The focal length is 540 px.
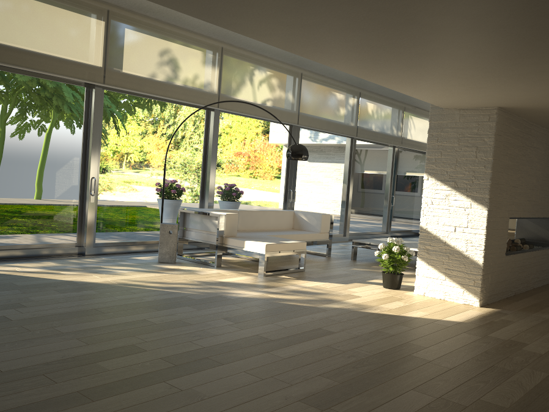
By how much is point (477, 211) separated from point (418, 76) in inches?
72.2

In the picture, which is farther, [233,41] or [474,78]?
[233,41]

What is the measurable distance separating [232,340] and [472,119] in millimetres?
3358

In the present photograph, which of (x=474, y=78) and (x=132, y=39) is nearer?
(x=474, y=78)

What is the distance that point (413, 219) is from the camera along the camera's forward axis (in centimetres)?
1348

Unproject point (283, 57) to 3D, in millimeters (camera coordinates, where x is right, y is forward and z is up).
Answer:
(149, 8542, 2344)

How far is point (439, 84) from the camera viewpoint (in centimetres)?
436

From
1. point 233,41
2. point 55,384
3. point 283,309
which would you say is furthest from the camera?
point 233,41

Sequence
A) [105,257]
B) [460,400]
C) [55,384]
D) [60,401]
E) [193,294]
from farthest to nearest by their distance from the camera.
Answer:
1. [105,257]
2. [193,294]
3. [460,400]
4. [55,384]
5. [60,401]

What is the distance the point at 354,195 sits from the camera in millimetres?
11181

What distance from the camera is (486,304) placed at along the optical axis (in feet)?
17.9

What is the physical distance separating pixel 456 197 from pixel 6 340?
13.8 ft

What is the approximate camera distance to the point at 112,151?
683 centimetres

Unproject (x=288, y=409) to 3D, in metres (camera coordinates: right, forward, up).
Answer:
(0.06, 2.56, -0.96)

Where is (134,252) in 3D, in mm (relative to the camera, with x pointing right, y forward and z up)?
(-1854, 7144, -610)

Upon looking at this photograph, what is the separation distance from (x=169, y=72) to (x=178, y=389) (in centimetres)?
530

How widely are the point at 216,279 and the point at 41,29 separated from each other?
10.8 feet

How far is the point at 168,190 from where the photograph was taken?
754 centimetres

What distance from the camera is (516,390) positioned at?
120 inches

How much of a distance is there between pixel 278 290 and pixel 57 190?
2976mm

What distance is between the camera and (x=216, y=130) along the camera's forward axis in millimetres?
7948

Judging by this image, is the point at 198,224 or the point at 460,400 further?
the point at 198,224

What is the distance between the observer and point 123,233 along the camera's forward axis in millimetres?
7051
